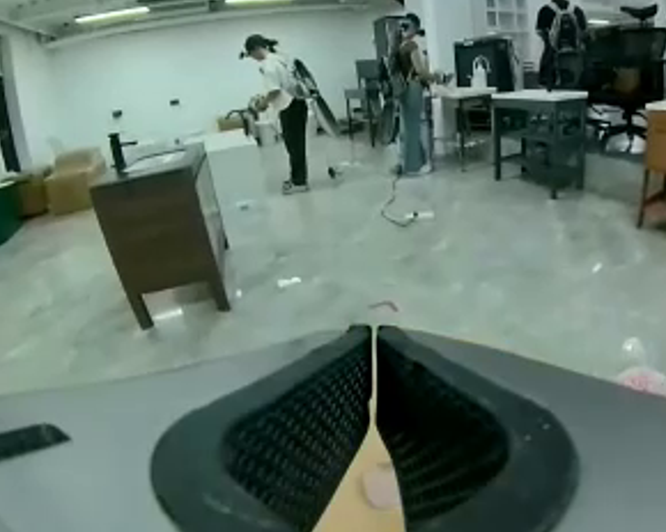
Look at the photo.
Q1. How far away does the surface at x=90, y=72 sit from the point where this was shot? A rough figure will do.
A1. about 4.4m

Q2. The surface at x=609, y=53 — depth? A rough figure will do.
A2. about 2.0m

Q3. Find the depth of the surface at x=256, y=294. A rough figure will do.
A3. about 1.9m

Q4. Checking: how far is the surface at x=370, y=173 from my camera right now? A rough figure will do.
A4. about 3.5m

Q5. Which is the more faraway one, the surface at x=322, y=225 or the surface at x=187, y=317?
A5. the surface at x=322, y=225

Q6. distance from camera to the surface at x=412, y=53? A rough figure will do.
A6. about 2.6m

